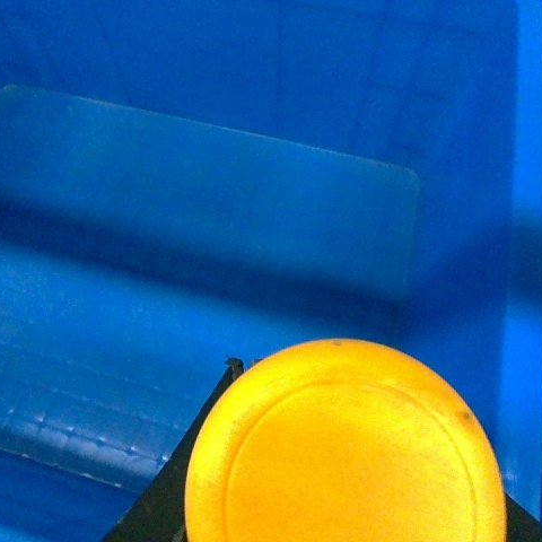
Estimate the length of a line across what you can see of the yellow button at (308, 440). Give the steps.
Actual span ≈ 4.0 cm
Endpoints: (195, 440), (488, 440)
Apparent span = 488 - 195 = 293 px
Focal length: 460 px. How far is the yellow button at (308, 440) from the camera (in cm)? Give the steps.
Distance = focal length * actual span / apparent span = 460 * 4.0 / 293 = 6.3 cm
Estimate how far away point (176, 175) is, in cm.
38.4
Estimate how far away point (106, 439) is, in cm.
29.6
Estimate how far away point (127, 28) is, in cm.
33.0
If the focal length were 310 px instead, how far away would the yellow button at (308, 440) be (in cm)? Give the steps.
Distance = focal length * actual span / apparent span = 310 * 4.0 / 293 = 4.2 cm
